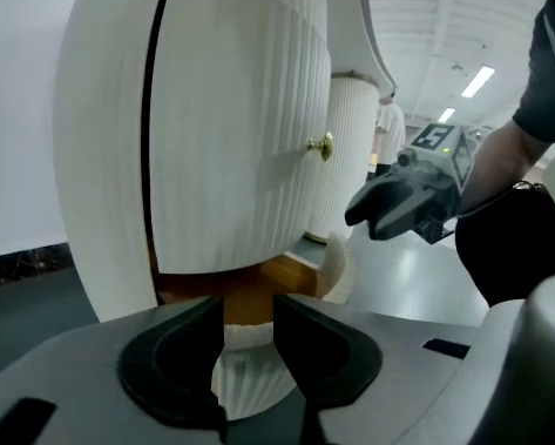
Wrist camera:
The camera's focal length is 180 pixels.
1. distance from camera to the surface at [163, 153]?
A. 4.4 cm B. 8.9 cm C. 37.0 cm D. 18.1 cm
B. 8.9 cm
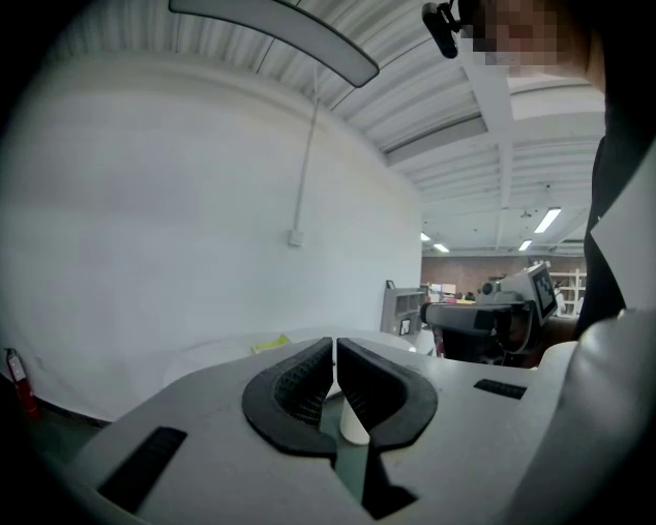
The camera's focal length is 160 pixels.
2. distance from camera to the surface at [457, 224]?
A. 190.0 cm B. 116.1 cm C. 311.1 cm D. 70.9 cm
C. 311.1 cm
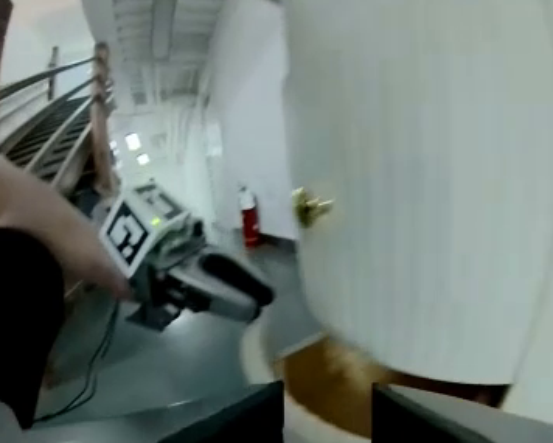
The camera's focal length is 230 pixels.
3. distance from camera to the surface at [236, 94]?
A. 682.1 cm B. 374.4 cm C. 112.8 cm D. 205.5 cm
D. 205.5 cm
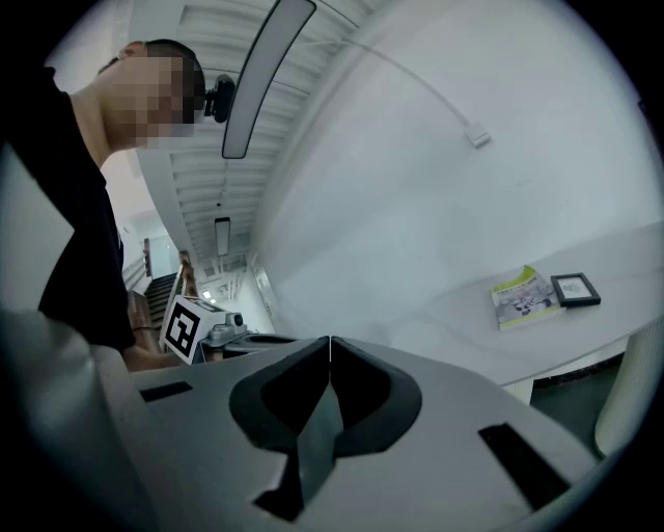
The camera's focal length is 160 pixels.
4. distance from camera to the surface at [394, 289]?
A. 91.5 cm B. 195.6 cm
A. 91.5 cm
